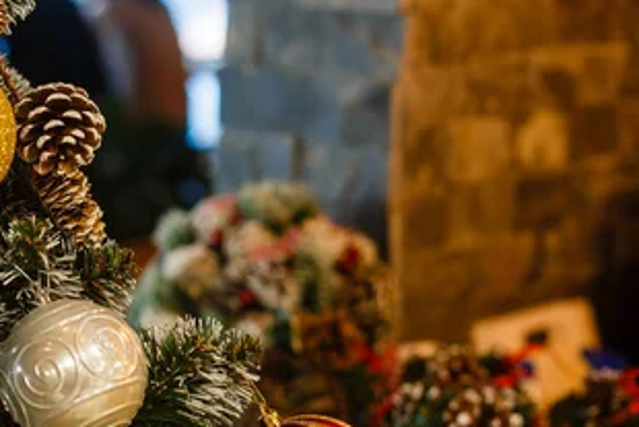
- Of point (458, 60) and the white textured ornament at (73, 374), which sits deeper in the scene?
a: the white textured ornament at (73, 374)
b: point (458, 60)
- b
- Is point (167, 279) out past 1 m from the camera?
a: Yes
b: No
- a
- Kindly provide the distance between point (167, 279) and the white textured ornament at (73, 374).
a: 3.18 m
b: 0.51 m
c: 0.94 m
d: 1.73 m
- c
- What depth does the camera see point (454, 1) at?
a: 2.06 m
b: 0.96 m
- a
